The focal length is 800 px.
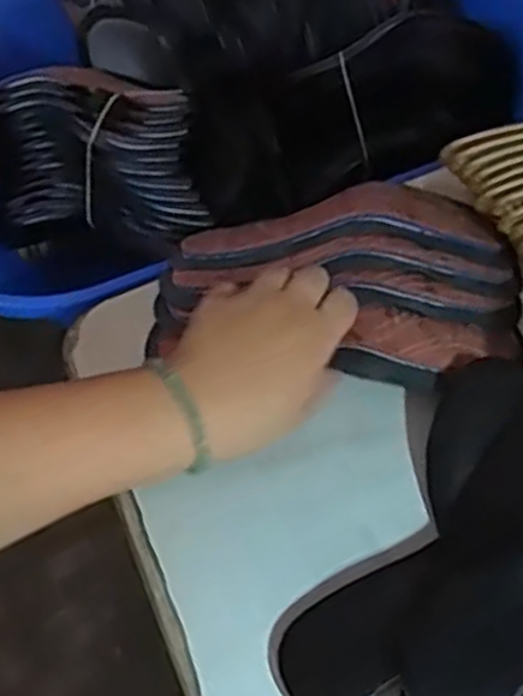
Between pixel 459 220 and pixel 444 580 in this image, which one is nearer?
pixel 444 580

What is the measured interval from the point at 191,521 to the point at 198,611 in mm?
52

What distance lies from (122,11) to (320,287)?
38.7 centimetres

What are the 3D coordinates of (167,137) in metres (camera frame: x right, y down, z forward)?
(-0.074, -0.166, 0.632)

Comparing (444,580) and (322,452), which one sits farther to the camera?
(322,452)

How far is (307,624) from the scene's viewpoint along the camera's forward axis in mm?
434

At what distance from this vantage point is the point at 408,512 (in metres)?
0.471

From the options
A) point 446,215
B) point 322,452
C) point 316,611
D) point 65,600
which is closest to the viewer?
point 316,611

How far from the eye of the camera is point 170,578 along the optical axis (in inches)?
18.29

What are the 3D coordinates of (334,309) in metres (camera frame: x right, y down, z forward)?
(0.044, -0.023, 0.476)

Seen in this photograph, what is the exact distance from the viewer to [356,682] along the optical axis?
413mm

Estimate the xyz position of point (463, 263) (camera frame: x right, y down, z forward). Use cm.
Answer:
(13.4, -5.6, 52.3)

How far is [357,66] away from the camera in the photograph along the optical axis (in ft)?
2.505

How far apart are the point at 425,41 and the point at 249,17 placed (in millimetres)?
183

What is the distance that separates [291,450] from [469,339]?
0.134 meters

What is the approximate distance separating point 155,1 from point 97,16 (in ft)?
0.175

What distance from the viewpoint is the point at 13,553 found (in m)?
1.281

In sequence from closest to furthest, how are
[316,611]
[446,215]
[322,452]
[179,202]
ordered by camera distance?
[316,611], [322,452], [446,215], [179,202]

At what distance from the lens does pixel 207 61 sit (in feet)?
2.525

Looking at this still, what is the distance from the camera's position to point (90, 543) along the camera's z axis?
1305 millimetres

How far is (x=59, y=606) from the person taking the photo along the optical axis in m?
1.282

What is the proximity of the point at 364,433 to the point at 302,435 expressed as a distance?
39mm

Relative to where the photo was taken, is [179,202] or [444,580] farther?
[179,202]
